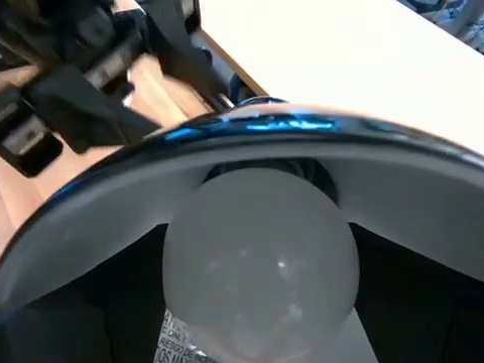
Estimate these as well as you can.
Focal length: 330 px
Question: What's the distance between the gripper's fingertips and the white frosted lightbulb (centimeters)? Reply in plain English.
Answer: 2.5 centimeters away.

